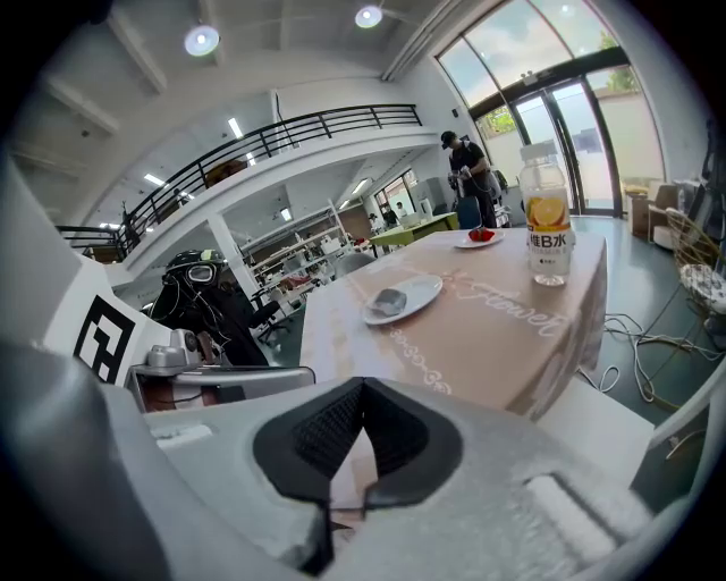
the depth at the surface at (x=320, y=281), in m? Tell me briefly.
2.70 metres, roughly.
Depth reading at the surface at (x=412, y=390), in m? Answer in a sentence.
The depth is 0.08 metres.
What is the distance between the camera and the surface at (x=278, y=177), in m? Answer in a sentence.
Its depth is about 2.55 metres.
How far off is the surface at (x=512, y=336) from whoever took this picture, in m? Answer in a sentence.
The surface at (x=512, y=336) sits about 0.16 metres away.
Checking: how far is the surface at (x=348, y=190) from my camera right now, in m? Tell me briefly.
About 4.56 metres.
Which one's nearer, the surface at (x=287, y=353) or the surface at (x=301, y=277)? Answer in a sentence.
It's the surface at (x=287, y=353).
